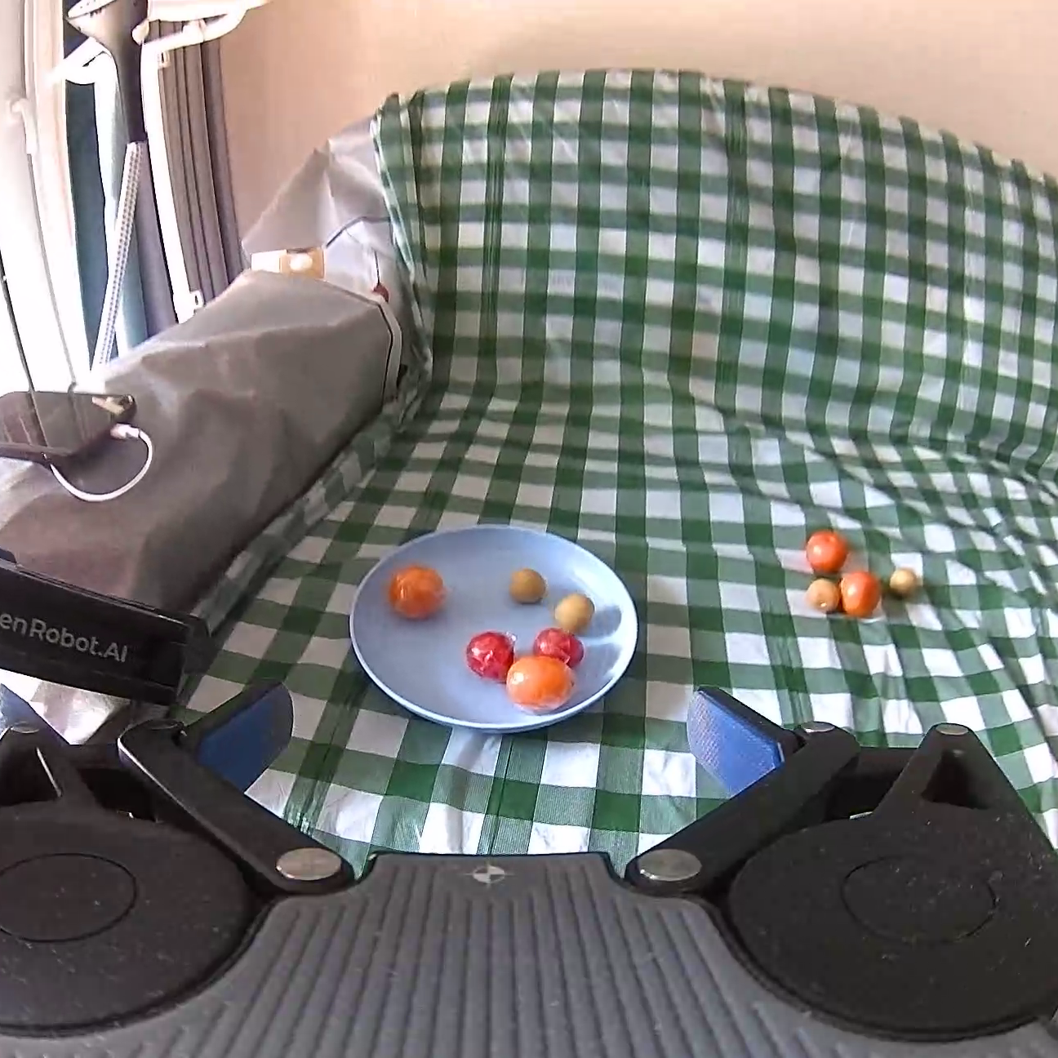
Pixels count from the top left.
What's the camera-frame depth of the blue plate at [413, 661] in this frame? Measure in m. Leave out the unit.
0.406
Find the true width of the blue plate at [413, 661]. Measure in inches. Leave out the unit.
7.7
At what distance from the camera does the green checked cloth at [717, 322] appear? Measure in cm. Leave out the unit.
66.7
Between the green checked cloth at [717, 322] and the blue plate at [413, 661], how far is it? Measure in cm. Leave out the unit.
54.0
